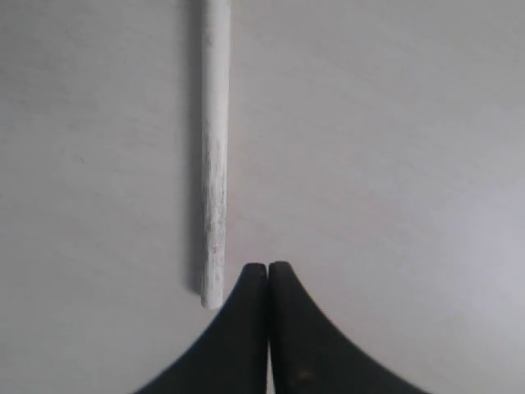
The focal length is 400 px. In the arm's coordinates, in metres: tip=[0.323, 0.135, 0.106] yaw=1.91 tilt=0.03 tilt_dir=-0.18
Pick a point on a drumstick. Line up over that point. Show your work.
Drumstick: pixel (212, 186)
Spot straight below the gripper: (264, 162)
Offset right in the image ≈ -0.030 m
Offset up in the image ≈ -0.013 m
Image right, in the arm's axes = (cos(yaw), sin(yaw)) = (cos(1.91), sin(1.91)) = (-0.333, 0.943)
Image up, in the arm's axes = (-sin(yaw), cos(yaw)) = (-0.943, -0.333)
Move = offset right * image right + offset up * image up = -0.030 * (-0.333, 0.943) + (-0.013) * (-0.943, -0.333) = (0.022, -0.024) m
Target = tip + move = (0.323, 0.135) + (0.022, -0.024) = (0.345, 0.111) m
Distance to move = sqrt(0.022^2 + (-0.024)^2) = 0.033 m
Lined up to begin with (within 0.02 m)? 0.033 >= 0.02, so no
